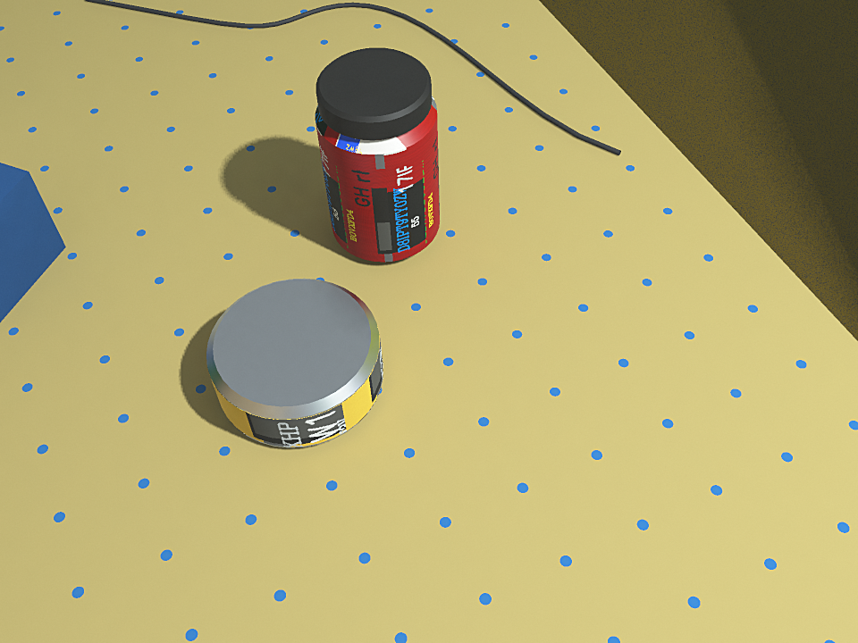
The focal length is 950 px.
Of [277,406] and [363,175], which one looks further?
[363,175]

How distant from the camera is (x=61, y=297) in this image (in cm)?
52.8

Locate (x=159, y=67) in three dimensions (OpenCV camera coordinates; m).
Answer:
(-0.185, -0.175, 0.651)

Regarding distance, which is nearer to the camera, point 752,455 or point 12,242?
point 752,455

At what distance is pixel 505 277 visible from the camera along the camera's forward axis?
529 millimetres

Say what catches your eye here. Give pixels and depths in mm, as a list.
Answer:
- can [296, 362]: 454 mm

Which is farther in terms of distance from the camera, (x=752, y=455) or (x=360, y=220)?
(x=360, y=220)

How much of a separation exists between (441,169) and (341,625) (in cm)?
28.7

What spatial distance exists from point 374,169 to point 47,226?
196 millimetres

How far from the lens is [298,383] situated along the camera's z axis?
446 millimetres

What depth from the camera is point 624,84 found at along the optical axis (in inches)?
71.63

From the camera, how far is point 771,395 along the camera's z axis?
1.565 feet

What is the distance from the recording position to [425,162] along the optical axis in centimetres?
48.7

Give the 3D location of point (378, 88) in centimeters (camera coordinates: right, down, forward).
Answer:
(-2.5, -11.4, 46.5)

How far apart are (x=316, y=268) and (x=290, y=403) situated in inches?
4.64

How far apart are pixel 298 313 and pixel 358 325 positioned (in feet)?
0.10

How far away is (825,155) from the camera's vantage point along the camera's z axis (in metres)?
1.69

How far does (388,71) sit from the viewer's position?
0.47 meters
